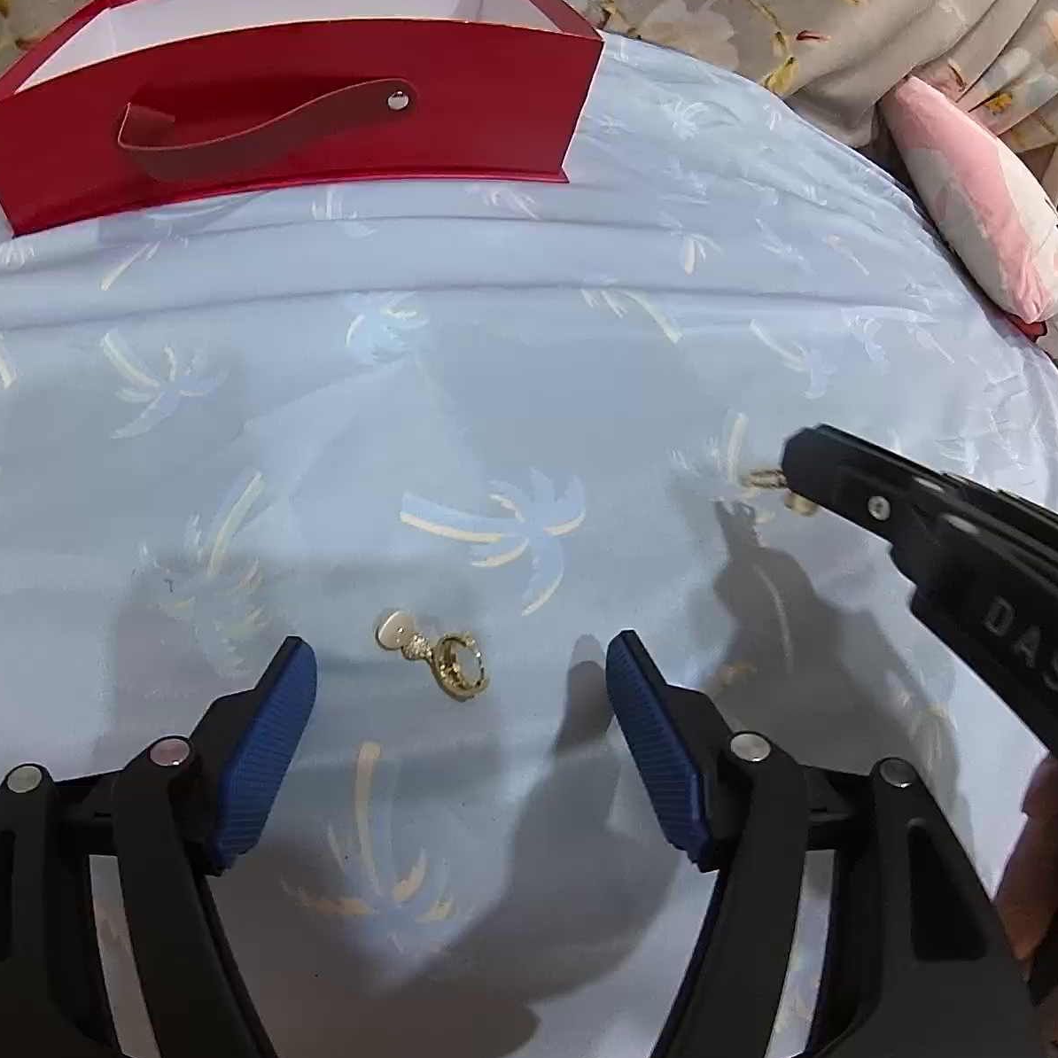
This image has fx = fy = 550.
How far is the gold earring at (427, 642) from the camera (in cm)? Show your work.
Physical size ≈ 2.9 cm
Edge pixels: (388, 615), (486, 684)
Apparent size = √((486 - 388)² + (684 - 615)²) = 120 px
Distance = focal length · physical size / apparent size = 550 · 2.9 / 120 = 13.3 cm
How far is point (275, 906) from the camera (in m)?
0.09
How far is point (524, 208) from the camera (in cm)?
24.1
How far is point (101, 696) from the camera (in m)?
0.11
